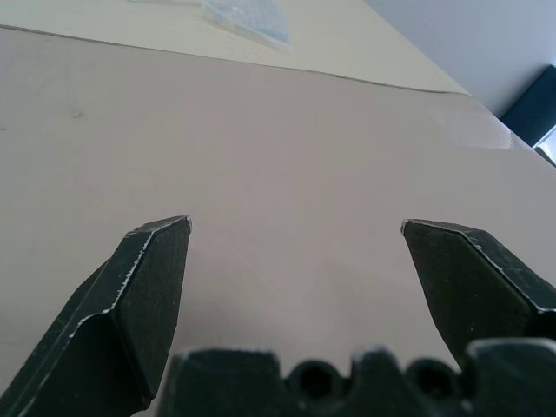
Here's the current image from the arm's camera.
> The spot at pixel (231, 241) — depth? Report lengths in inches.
Approx. 5 in.
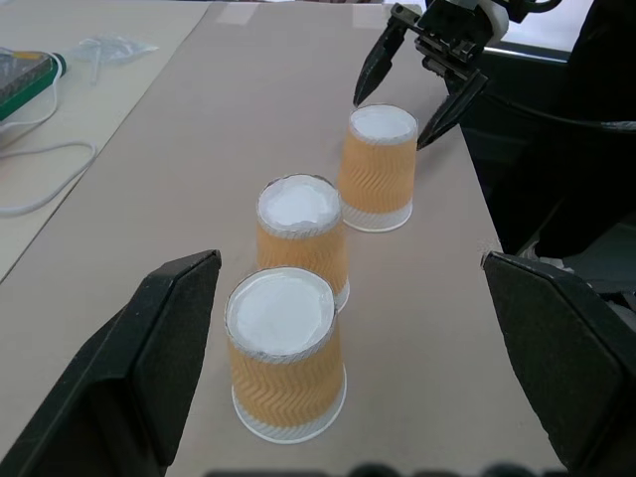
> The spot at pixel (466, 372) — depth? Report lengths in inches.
Approx. 10 in.
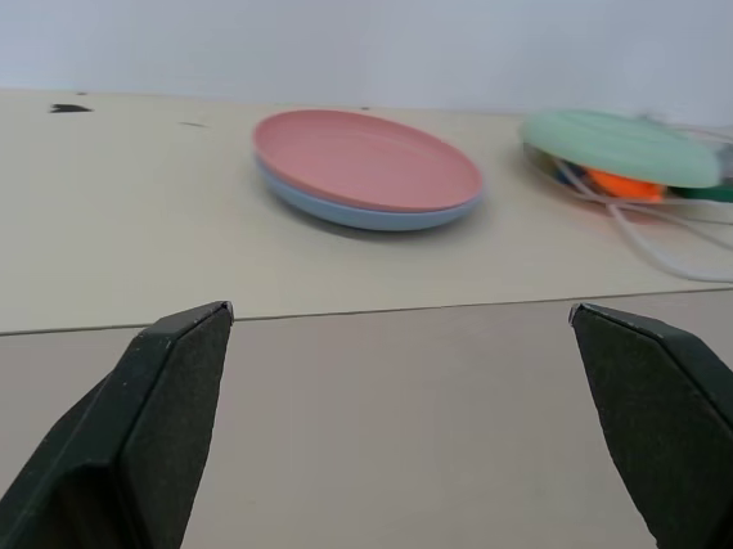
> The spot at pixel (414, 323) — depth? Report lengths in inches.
Approx. 11 in.
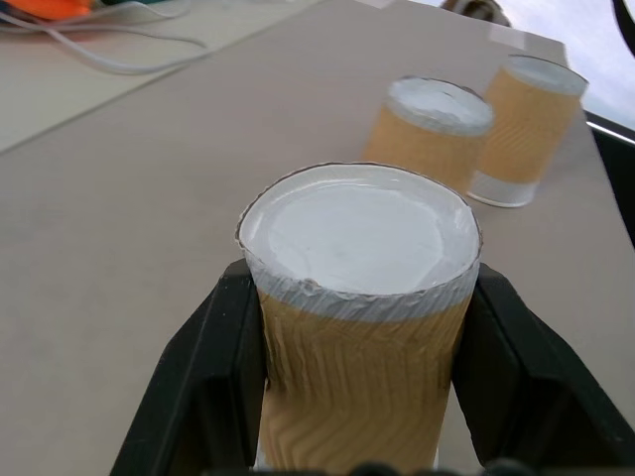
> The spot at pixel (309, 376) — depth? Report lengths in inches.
Approx. 3 in.
